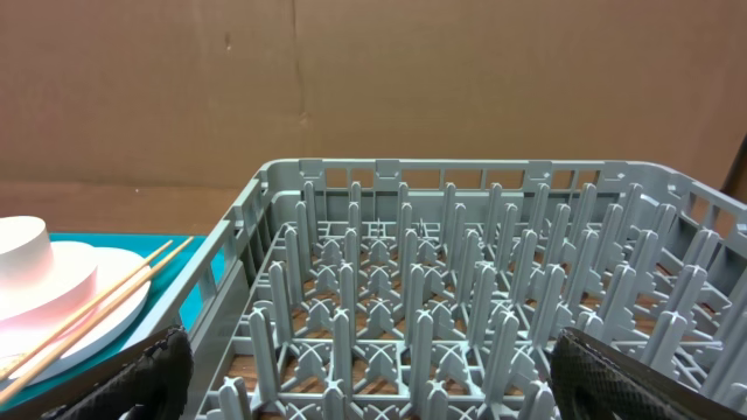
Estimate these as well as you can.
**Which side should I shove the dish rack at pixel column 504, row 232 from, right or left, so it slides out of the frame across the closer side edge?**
left

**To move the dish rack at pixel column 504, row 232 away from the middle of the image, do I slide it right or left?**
right

